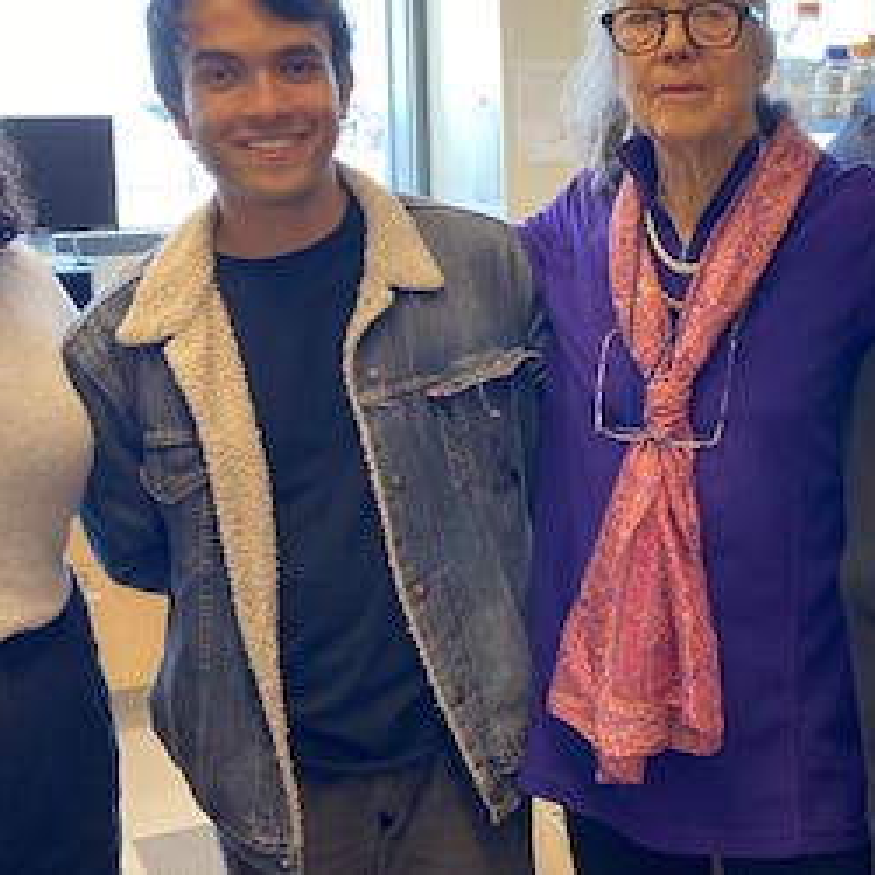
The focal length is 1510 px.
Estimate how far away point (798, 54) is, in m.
2.990
